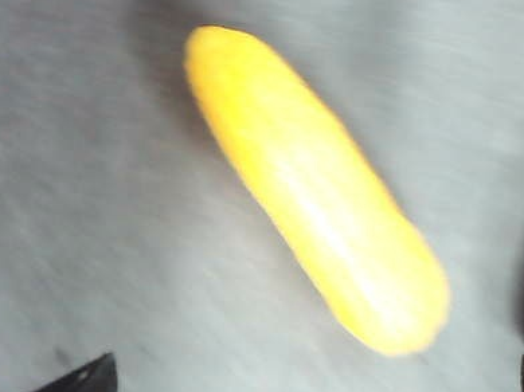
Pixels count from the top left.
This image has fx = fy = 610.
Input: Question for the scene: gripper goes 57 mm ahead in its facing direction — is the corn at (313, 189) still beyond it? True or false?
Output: True.
